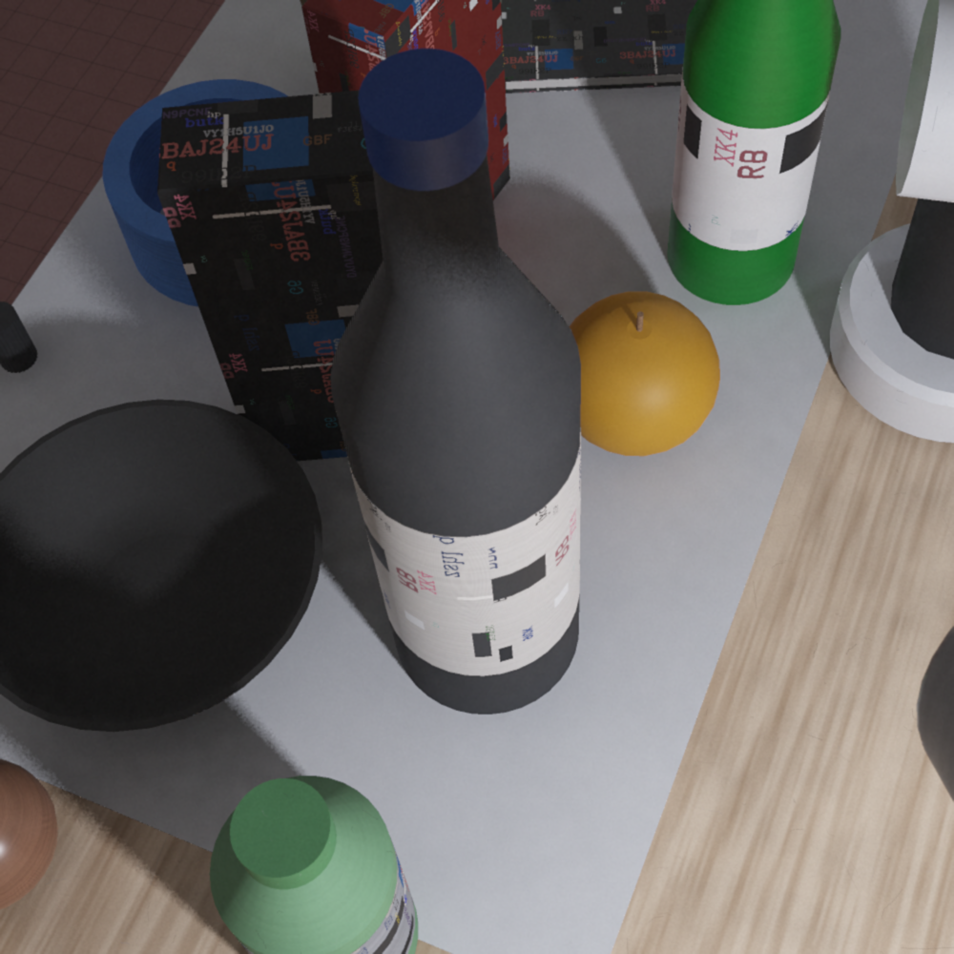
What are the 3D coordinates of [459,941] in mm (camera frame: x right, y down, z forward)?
(-7, 171, 545)

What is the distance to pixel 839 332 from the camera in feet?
2.112

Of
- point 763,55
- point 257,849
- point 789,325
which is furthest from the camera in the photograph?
point 789,325

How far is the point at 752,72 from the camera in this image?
1.843 ft

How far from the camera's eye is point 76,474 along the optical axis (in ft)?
2.056

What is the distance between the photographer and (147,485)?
25.04 inches

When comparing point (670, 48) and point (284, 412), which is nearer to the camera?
point (284, 412)

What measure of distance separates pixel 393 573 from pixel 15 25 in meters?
1.399

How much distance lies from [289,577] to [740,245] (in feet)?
0.796

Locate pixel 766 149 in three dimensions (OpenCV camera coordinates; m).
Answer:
(0.116, -0.132, 0.594)

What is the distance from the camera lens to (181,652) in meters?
0.606

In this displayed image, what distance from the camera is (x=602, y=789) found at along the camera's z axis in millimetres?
570

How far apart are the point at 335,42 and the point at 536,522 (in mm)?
227

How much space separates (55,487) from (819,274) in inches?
14.07

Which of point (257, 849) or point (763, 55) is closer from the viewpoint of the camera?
point (257, 849)

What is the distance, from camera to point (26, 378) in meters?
0.685

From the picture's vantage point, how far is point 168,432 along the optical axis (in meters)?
0.628
